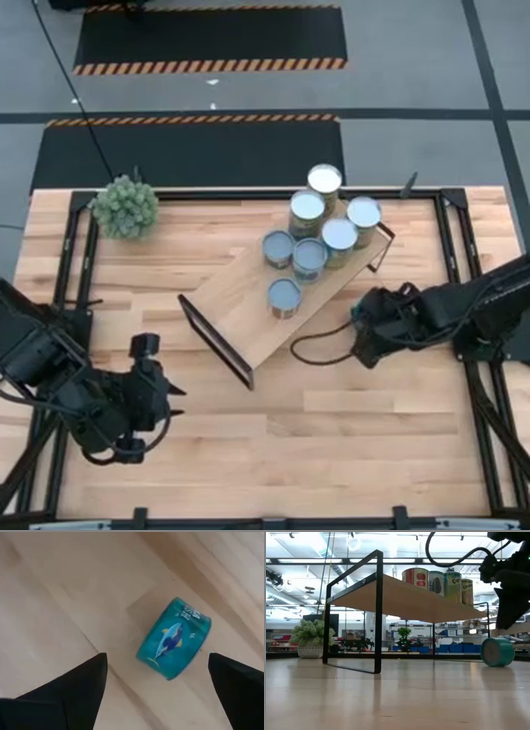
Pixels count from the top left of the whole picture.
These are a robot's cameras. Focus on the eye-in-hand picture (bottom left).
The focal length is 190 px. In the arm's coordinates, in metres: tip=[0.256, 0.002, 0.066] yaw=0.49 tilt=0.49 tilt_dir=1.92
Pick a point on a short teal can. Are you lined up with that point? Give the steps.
Short teal can: pixel (174, 638)
Going straight down, the gripper lands at: (155, 657)
Error right in the picture ~ 0.013 m
Error up in the picture ~ 0.014 m
Picture right, in the arm's axes = (cos(yaw), sin(yaw)) = (cos(0.49), sin(0.49)) = (0.882, 0.471)
Picture up, in the arm's axes = (-sin(yaw), cos(yaw)) = (-0.471, 0.882)
Move = error right * picture right + error up * picture up = 0.013 * (0.882, 0.471) + 0.014 * (-0.471, 0.882) = (0.005, 0.018) m
Goal = tip + move = (0.256, 0.002) + (0.005, 0.018) = (0.261, 0.020) m
Distance to move = sqrt(0.005**2 + 0.018**2) = 0.019 m
Lined up (within 0.02 m)? 0.019 < 0.02, so yes
